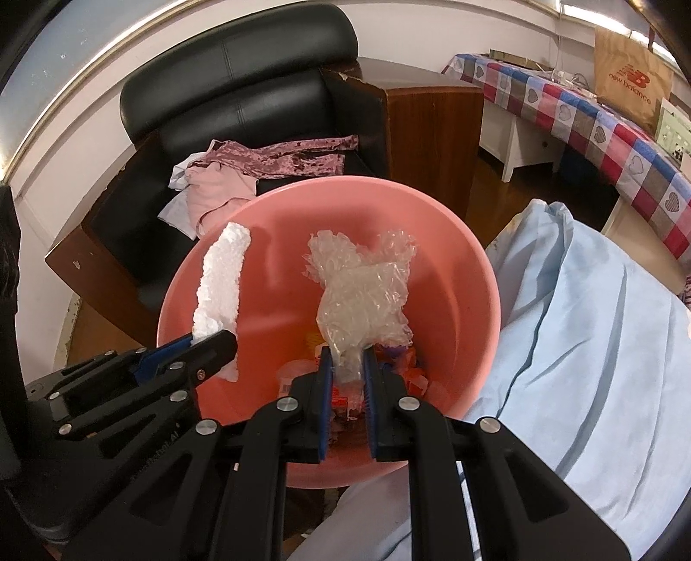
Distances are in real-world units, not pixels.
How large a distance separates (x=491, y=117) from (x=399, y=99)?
3.054 feet

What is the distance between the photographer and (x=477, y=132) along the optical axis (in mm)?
367

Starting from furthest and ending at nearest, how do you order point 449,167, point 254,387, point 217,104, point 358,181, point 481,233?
point 481,233
point 217,104
point 449,167
point 254,387
point 358,181

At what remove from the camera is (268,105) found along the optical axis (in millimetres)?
616

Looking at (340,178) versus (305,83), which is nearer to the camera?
(340,178)

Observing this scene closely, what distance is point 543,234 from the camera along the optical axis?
18.3 centimetres

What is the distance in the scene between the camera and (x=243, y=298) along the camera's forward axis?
0.804 ft

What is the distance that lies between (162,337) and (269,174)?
454mm

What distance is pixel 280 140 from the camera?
689 millimetres

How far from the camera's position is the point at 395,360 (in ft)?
0.982

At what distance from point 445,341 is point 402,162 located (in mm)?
310

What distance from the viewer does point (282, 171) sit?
0.500 meters

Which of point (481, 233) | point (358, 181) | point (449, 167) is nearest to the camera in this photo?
point (358, 181)

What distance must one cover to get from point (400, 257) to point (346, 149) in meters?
0.513

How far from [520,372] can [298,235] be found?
220 mm

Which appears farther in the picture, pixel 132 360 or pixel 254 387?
pixel 254 387

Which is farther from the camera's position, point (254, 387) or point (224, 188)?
point (224, 188)

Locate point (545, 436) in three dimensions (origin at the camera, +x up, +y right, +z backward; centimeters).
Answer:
(-9.2, 12.0, -10.7)

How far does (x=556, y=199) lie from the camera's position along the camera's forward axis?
0.887 metres

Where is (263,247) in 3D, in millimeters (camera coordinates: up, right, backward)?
(36, -80, -242)

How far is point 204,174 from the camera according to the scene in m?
0.529

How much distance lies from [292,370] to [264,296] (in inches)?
3.94

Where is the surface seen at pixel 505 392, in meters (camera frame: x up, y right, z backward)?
(-0.062, 0.091, -0.125)
